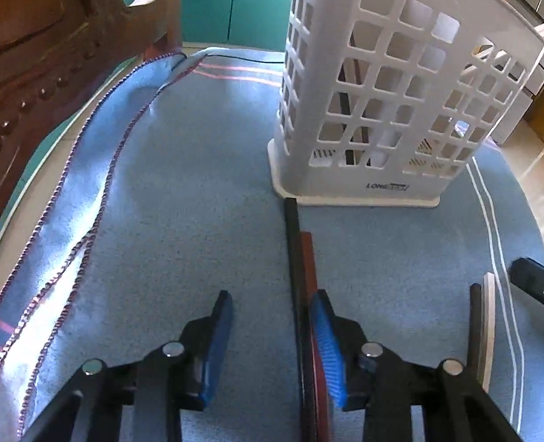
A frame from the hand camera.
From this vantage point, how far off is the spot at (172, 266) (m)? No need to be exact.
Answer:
About 0.13 m from the camera.
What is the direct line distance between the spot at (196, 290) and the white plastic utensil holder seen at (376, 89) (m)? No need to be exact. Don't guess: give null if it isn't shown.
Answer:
About 0.13 m, straight-line.
